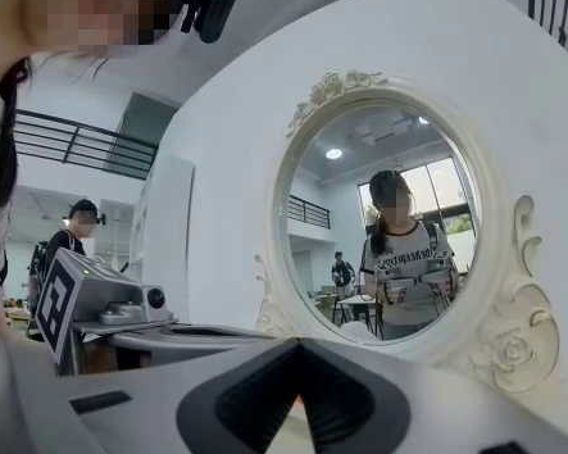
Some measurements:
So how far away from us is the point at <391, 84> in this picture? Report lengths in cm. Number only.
32.7

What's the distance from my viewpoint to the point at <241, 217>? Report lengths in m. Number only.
0.699

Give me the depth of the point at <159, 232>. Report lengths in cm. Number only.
99.1

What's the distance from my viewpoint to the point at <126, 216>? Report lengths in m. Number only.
2.959

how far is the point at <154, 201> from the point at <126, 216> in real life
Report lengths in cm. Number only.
280.4

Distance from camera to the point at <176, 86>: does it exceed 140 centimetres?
Yes

